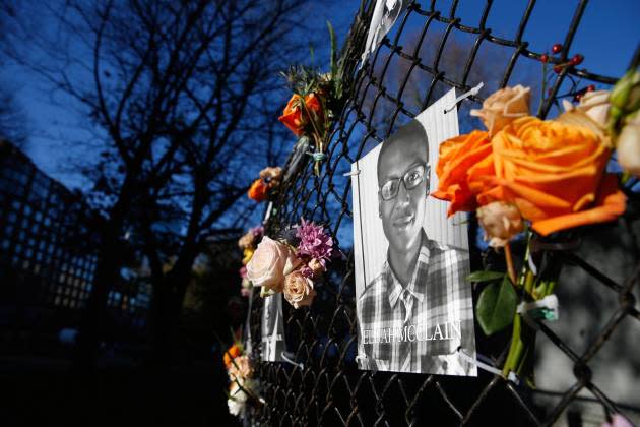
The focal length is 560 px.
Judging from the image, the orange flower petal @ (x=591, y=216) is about 6 centimetres long.
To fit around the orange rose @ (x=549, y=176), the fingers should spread 9 centimetres.
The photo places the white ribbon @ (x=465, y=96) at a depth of 46 centimetres.
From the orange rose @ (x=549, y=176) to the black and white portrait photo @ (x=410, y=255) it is 20 centimetres.
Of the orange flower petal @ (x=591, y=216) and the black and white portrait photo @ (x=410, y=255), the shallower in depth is the orange flower petal.
